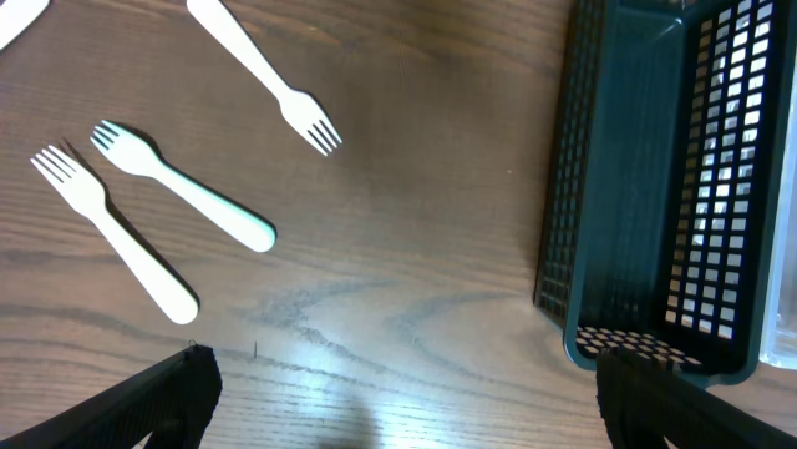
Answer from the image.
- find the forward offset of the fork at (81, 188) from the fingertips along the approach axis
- About 21.1 cm
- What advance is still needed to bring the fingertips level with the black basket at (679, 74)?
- About 29.0 cm
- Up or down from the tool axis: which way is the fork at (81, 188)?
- Down
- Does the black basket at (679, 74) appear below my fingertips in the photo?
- No
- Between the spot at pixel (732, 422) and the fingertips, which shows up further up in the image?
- The fingertips
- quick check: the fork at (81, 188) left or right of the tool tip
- Left
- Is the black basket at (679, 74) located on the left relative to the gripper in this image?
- No
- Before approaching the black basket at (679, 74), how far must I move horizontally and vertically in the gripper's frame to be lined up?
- 23.5 cm to the right and 3.7 cm up
